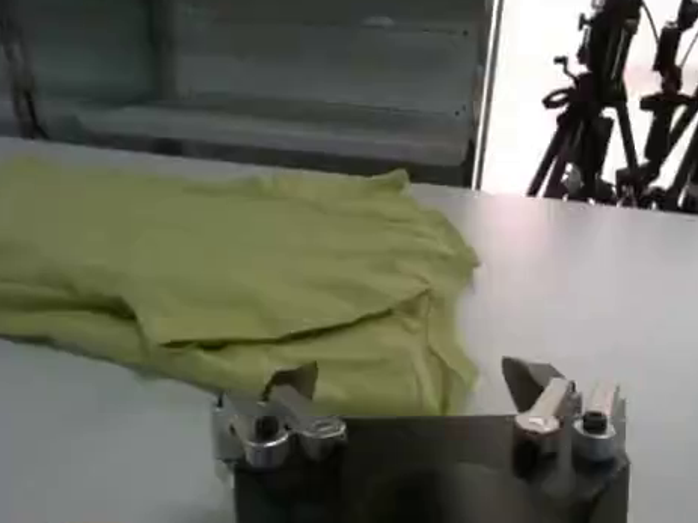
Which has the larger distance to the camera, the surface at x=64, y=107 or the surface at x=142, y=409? The surface at x=64, y=107
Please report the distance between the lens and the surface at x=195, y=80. Around 4.9 feet
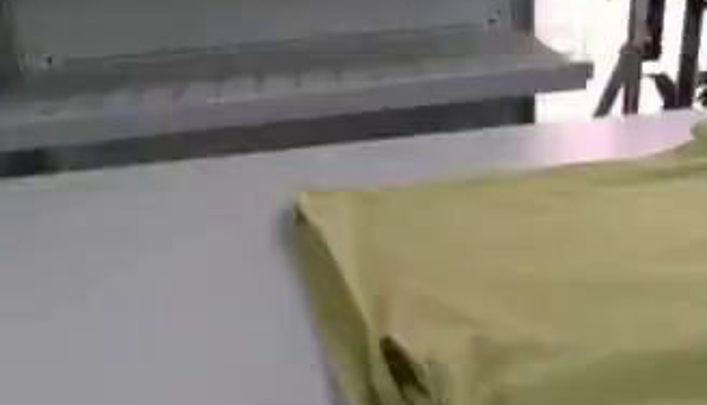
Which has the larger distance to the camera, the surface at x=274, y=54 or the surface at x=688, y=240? The surface at x=274, y=54
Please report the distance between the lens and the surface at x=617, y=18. Around 4.6 feet
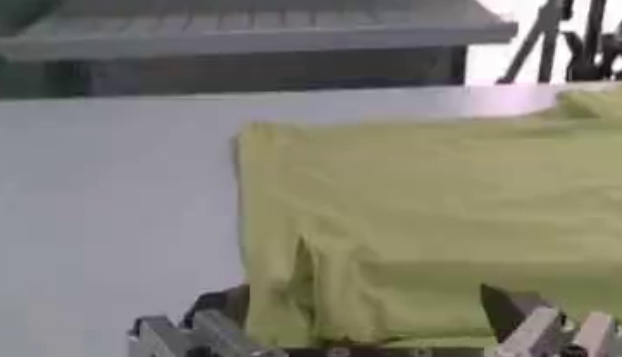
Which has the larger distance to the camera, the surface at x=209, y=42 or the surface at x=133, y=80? The surface at x=133, y=80
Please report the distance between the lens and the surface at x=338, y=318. Around 0.9 feet
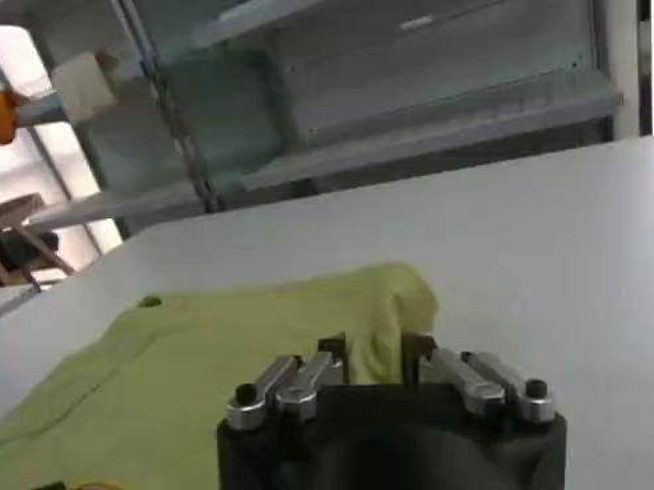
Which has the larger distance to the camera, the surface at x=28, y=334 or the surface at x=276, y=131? The surface at x=276, y=131
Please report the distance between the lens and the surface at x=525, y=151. Around 3.8 feet
